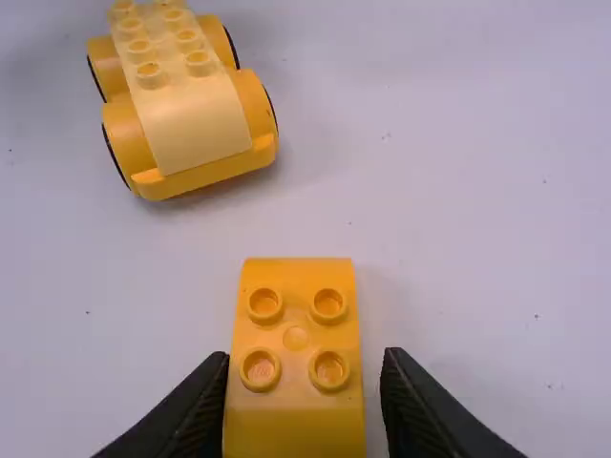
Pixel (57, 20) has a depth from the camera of 23 cm.
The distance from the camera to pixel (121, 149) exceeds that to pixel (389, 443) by 3 cm.
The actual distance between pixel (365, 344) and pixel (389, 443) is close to 3 cm.
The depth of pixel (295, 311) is 10 cm.
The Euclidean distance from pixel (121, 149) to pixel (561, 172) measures 17 cm.
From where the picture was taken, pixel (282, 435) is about 8 cm away.
